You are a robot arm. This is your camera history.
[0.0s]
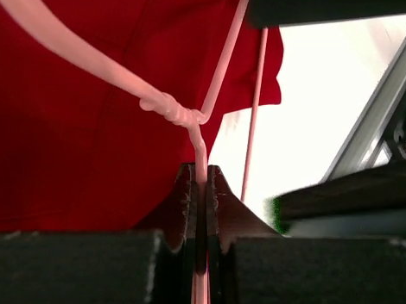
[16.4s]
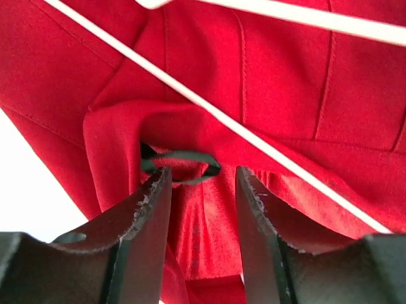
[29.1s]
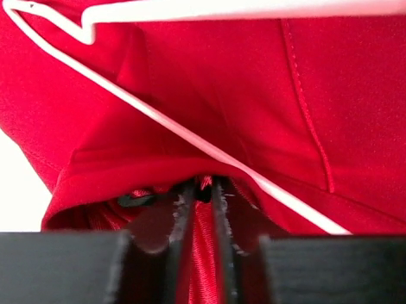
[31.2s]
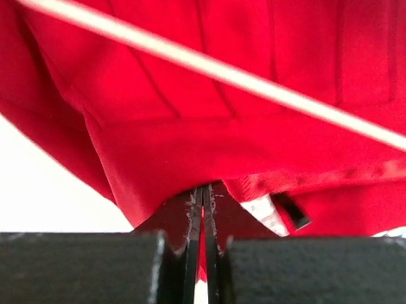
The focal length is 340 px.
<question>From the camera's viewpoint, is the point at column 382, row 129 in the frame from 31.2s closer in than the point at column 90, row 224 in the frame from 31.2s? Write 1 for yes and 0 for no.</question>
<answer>1</answer>
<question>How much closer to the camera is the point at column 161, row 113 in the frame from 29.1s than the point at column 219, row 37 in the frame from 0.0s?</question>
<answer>52 millimetres</answer>
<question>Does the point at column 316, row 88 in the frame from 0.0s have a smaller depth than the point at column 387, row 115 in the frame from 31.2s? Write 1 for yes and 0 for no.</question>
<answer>0</answer>
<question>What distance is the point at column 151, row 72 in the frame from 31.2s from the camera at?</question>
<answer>156 millimetres</answer>
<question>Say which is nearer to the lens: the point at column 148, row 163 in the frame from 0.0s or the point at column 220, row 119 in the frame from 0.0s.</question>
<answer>the point at column 148, row 163 in the frame from 0.0s</answer>
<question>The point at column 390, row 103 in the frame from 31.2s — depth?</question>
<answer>167 millimetres</answer>
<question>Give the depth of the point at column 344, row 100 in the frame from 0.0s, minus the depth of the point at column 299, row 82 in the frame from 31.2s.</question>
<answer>161 millimetres</answer>
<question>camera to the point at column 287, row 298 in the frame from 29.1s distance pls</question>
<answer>31 millimetres</answer>
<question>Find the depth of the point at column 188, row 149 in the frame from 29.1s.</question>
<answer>163 millimetres</answer>
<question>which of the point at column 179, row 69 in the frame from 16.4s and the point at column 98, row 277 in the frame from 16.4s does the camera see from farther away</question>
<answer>the point at column 179, row 69 in the frame from 16.4s</answer>
